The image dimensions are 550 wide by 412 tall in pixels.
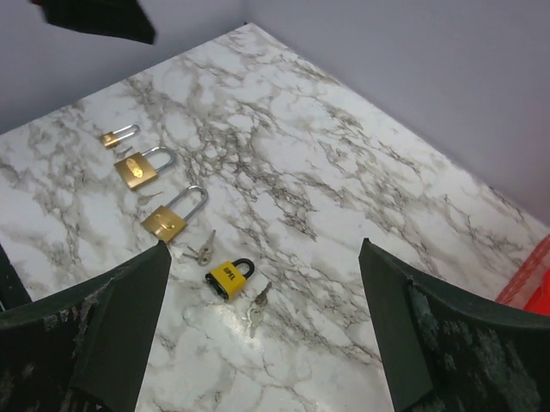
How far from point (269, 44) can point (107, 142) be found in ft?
1.49

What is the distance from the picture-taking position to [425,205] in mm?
594

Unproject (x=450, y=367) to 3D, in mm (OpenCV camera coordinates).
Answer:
(38, 35, 72)

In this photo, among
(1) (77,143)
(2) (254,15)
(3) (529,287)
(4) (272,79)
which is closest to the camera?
(3) (529,287)

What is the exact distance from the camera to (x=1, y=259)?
19.98 inches

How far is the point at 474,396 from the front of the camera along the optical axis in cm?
6.8

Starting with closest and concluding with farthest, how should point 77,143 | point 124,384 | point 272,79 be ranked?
point 124,384
point 77,143
point 272,79

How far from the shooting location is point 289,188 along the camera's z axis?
599mm

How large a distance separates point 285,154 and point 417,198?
252mm

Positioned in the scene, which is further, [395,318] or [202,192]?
[202,192]

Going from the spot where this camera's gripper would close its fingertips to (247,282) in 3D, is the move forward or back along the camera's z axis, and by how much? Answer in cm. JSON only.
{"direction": "forward", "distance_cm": 35.6}

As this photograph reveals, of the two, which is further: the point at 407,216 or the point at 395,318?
the point at 407,216

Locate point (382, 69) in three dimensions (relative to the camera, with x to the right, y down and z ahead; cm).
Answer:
(20.9, -27.3, 66.3)

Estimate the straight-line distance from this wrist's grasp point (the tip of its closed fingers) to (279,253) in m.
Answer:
0.39

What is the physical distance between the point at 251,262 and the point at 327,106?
1.275 ft

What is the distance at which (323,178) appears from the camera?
613 millimetres

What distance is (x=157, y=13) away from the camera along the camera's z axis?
28.15 inches

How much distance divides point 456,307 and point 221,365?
0.43 metres

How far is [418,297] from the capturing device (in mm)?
88

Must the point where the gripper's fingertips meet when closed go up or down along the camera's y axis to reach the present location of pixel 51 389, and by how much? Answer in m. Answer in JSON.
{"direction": "down", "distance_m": 0.020}

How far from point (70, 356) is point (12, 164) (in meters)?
0.68

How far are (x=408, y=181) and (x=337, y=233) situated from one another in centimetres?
18.1

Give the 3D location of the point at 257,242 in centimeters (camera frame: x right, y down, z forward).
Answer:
(-3.2, 5.5, 54.0)

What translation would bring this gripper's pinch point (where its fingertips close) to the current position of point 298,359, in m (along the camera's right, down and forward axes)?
(0.035, 0.184, 0.304)

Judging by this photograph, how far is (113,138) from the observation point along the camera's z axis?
63.1 cm

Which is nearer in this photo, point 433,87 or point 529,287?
point 529,287

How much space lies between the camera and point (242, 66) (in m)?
0.77
